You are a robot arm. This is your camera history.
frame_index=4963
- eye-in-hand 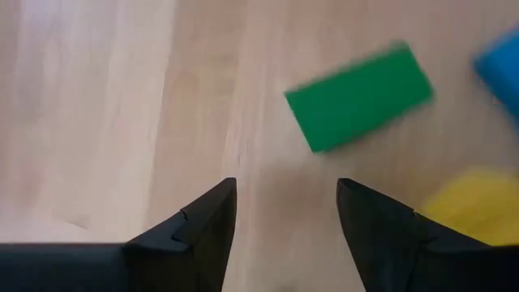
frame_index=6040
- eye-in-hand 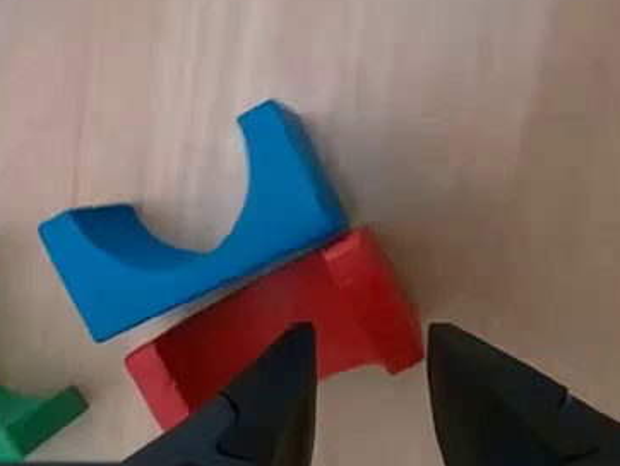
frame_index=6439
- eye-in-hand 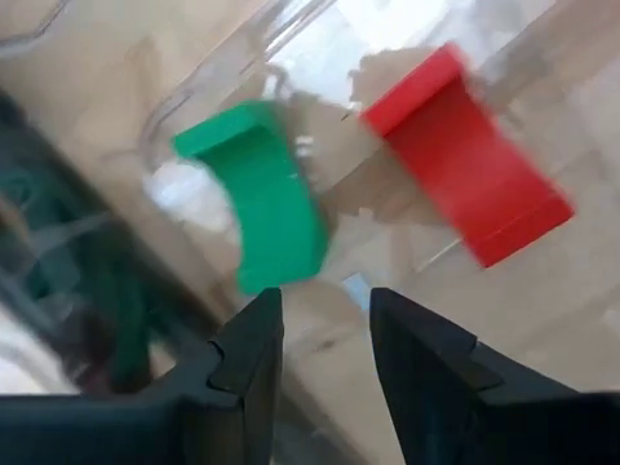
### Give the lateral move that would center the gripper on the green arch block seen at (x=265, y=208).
Left by 1.6 cm.

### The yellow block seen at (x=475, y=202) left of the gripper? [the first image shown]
No.

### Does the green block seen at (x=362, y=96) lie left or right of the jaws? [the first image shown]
Right.

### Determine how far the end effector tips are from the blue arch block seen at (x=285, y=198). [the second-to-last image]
Approximately 3.6 cm.

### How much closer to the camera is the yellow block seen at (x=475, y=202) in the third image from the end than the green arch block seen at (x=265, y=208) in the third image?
4.6 cm.

